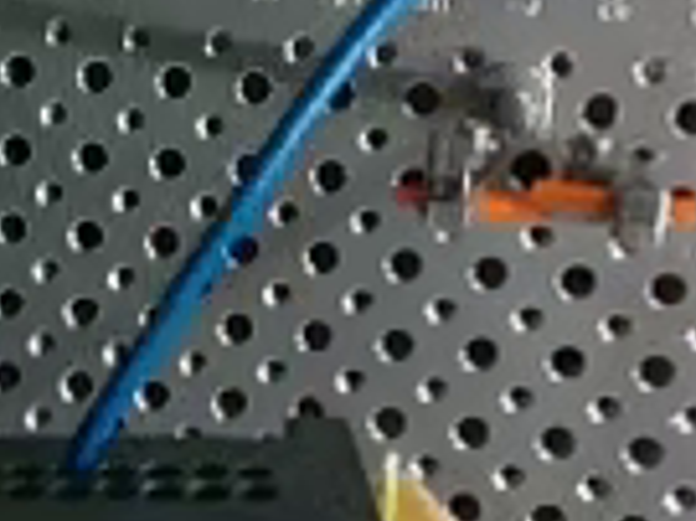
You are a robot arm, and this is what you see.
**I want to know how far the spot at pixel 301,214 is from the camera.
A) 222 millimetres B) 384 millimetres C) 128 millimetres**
B

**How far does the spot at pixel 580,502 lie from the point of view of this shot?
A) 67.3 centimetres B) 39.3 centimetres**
B

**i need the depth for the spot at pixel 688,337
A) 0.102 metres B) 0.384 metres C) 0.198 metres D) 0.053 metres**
B

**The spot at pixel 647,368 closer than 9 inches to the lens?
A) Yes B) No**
B

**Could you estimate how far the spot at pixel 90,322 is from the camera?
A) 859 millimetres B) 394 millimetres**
B

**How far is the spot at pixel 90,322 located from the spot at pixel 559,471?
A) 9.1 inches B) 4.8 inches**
B

